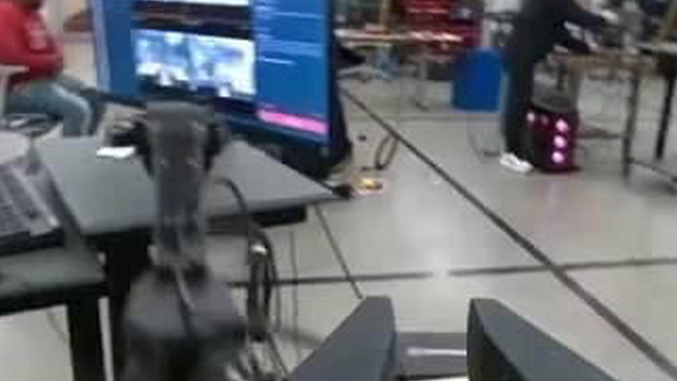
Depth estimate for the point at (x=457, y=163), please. Around 5.27 metres
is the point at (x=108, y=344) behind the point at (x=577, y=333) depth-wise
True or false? False
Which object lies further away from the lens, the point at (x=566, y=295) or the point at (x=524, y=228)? The point at (x=524, y=228)
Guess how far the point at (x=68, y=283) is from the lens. Around 1.08 metres
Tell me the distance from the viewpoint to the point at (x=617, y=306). Around 3.13 metres
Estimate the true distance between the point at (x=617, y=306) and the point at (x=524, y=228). Around 0.95 metres
